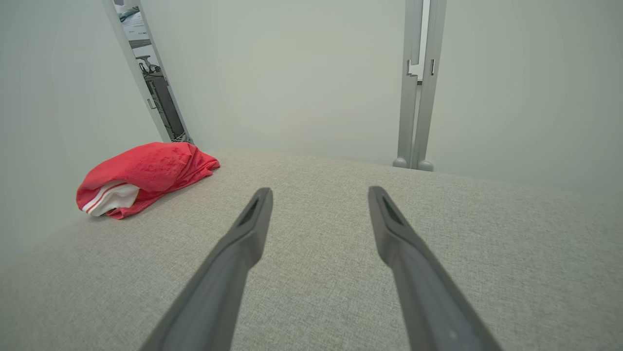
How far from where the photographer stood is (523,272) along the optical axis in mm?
210

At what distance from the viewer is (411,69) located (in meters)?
0.58

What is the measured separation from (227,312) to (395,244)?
0.06 metres

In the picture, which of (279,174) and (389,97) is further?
(389,97)

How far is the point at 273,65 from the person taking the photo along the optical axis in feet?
2.46

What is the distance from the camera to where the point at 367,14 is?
1.853 feet

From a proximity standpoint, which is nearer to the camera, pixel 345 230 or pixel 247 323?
pixel 247 323

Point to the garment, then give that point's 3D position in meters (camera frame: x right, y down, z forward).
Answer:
[141,176], at (-0.257, 0.002, 0.363)

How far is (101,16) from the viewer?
2.171 feet

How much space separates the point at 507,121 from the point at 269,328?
2.099 feet

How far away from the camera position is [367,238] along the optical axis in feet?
0.88

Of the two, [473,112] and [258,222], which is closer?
[258,222]

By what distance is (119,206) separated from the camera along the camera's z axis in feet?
1.25

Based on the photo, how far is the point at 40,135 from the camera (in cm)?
60.3

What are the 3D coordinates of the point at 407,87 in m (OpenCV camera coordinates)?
(0.246, -0.221, 0.603)

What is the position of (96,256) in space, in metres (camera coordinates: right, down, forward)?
(-0.284, 0.108, 0.309)

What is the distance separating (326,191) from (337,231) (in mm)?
87

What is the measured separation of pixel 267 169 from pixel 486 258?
34.5cm
